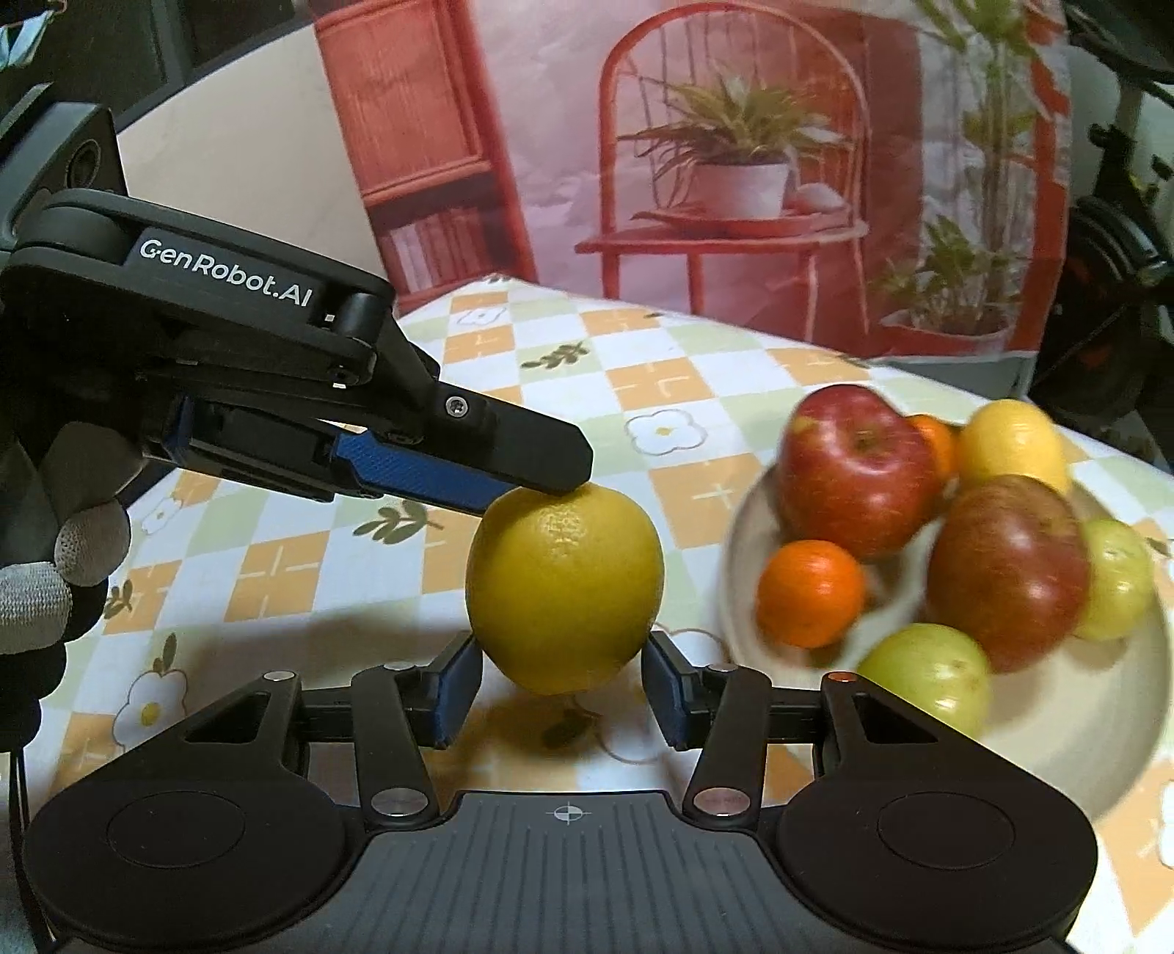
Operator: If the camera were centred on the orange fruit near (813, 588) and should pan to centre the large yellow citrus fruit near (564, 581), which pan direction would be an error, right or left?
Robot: right
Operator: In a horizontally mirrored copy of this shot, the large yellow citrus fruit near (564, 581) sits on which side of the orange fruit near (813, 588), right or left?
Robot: right
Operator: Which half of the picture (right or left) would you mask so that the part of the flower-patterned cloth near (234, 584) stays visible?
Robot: right
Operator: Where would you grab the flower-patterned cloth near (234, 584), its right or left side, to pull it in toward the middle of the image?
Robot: right
